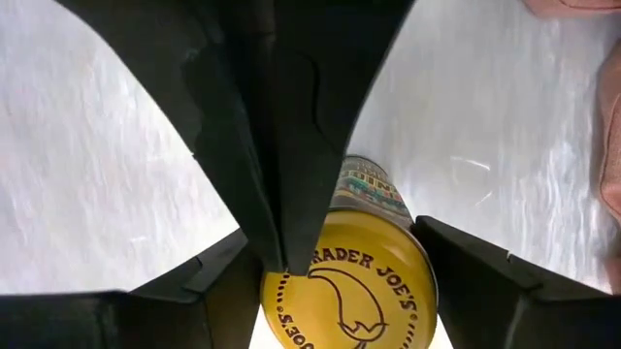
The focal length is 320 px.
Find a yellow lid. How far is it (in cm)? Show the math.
Position in the image: (359, 305)
Edges: (264, 279), (433, 279)
Size in pixels = 433 - 264 = 169 px
Real size ~ 4.5 cm
Distance = focal length * real size / size in pixels = 320 * 4.5 / 169 = 8.5 cm
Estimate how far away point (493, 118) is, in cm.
17.5
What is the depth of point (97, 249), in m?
0.224
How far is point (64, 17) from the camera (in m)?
0.194
